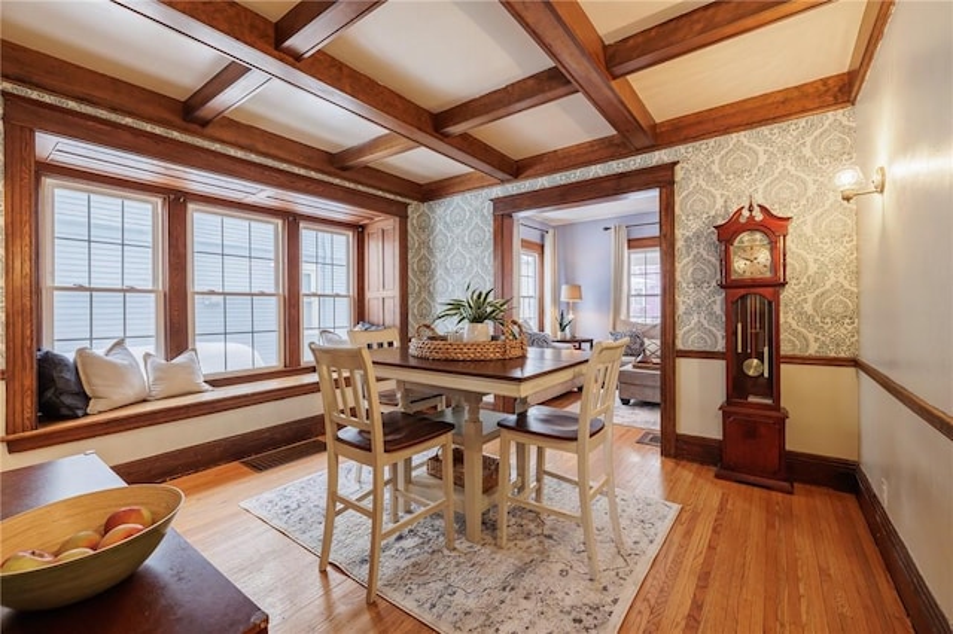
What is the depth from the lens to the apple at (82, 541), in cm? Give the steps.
Opposite edges: (60, 544), (101, 538)
Physical span parallel to the image plane ≈ 6.9 cm
Span in the image = √((101 - 60)² + (544 - 538)²) = 41 px
Focal length ≈ 420 px
Distance = focal length × physical span / span in the image = 420 × 6.9 / 41 = 70.7 cm
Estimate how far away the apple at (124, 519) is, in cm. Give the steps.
Opposite edges: (103, 525), (152, 516)
Physical span parallel to the image plane ≈ 8.9 cm
Span in the image = √((152 - 103)² + (525 - 516)²) = 50 px
Distance = focal length × physical span / span in the image = 420 × 8.9 / 50 = 74.8 cm
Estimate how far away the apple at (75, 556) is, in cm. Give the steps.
Opposite edges: (55, 562), (94, 550)
Physical span parallel to the image plane ≈ 6.1 cm
Span in the image = √((94 - 55)² + (562 - 550)²) = 41 px
Distance = focal length × physical span / span in the image = 420 × 6.1 / 41 = 62.5 cm
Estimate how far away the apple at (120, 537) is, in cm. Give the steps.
Opposite edges: (96, 549), (144, 526)
Physical span parallel to the image plane ≈ 8.7 cm
Span in the image = √((144 - 96)² + (549 - 526)²) = 53 px
Distance = focal length × physical span / span in the image = 420 × 8.7 / 53 = 68.9 cm
